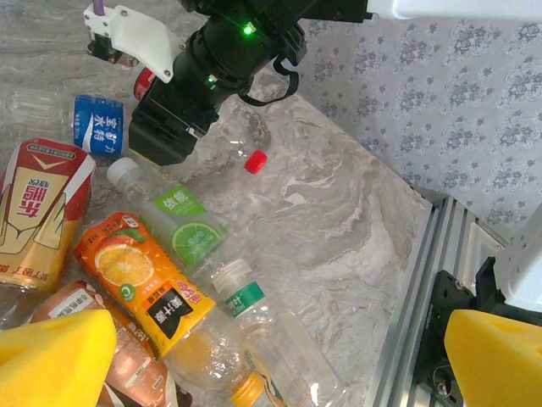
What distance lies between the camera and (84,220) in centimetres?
34.1

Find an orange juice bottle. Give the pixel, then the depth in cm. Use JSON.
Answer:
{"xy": [143, 281], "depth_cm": 27.9}

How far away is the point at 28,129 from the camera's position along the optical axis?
0.368 m

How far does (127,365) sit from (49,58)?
40.9 centimetres

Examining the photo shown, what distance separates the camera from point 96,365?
0.280ft

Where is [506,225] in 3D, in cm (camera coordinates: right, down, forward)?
(47.3, 4.5, 67.1)

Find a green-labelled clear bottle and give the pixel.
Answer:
[271,330]

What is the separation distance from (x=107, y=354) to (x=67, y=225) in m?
0.230

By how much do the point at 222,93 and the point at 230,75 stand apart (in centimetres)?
2.1

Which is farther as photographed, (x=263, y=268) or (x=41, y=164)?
(x=263, y=268)

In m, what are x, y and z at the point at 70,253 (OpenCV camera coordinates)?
(-0.192, 0.046, 0.309)

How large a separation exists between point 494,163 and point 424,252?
0.753ft

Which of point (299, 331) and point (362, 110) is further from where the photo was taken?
point (362, 110)

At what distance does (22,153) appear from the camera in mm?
283

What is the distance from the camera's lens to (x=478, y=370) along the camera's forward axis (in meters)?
0.079

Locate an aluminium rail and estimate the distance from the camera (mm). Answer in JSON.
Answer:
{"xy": [423, 281], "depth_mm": 517}

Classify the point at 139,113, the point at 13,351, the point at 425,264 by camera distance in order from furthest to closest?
the point at 425,264
the point at 139,113
the point at 13,351

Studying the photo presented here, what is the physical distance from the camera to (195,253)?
0.318m

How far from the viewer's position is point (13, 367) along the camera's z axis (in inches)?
2.42

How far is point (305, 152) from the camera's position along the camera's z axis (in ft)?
1.829
